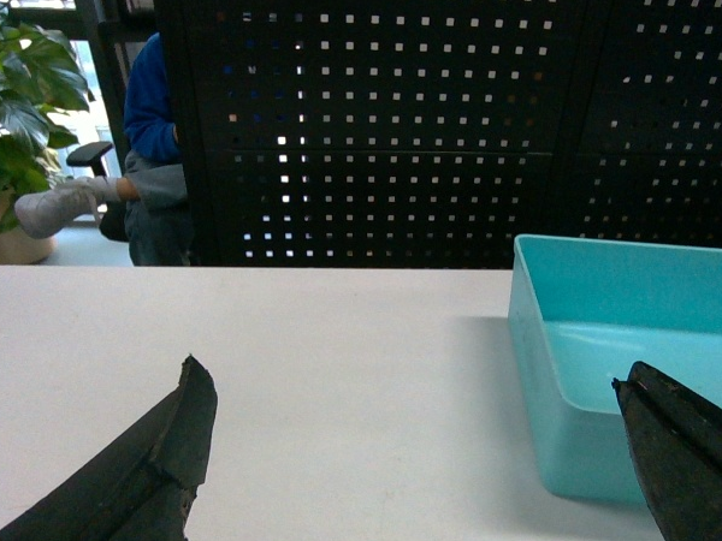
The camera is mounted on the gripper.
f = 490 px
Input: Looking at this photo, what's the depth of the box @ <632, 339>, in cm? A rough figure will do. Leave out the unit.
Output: 50
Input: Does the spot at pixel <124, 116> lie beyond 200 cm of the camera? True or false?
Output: False
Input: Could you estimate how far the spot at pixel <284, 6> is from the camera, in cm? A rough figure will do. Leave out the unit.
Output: 69
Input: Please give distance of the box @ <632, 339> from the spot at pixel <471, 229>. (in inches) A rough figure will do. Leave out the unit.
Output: 16
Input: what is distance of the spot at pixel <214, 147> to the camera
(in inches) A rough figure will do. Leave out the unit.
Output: 31
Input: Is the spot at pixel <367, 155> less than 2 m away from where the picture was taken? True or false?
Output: True
